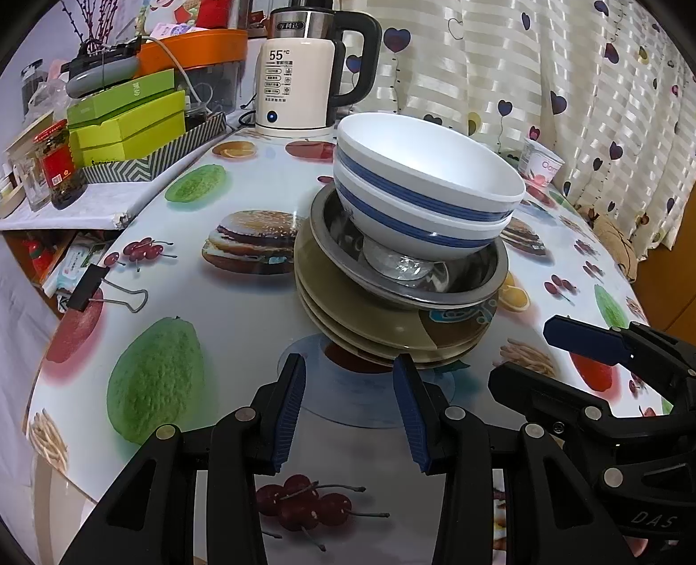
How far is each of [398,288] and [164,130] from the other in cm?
43.4

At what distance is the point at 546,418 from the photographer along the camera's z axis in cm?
7.1

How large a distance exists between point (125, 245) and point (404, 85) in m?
0.626

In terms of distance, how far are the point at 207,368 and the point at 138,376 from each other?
0.051 metres

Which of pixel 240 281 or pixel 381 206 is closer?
pixel 381 206

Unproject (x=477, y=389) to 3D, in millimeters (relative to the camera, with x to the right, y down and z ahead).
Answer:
(87, 71, 159)

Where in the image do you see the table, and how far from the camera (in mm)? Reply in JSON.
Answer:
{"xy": [242, 323], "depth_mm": 170}

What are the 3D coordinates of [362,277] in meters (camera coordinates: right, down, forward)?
(0.007, -0.002, 0.126)

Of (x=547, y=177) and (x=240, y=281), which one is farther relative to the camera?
(x=547, y=177)

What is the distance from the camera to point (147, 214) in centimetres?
23.4

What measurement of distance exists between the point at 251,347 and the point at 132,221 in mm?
215

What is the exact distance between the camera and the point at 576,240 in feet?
1.139

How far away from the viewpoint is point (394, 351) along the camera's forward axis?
0.141 metres

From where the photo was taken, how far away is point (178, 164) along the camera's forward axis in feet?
1.066

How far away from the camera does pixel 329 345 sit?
0.168m

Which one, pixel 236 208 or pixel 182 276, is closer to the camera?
pixel 182 276

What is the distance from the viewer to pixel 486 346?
0.182 meters

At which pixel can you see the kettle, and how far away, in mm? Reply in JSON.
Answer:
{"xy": [300, 78], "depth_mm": 332}

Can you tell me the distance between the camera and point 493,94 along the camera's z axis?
48.3cm
